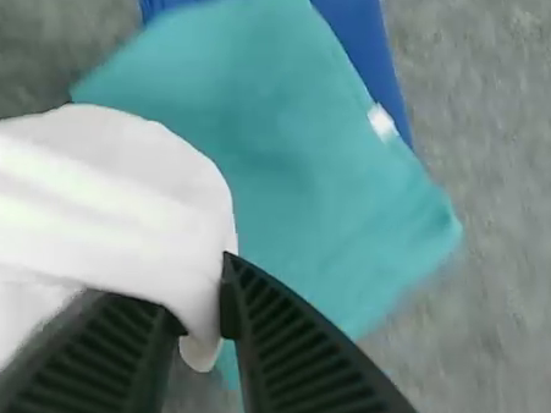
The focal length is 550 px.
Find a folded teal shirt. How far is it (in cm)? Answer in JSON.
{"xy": [299, 126], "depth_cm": 27.1}
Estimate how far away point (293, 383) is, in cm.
9.2
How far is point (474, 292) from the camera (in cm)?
33.8
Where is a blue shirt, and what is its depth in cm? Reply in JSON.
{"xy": [348, 3], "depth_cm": 31.5}
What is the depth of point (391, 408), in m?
0.084
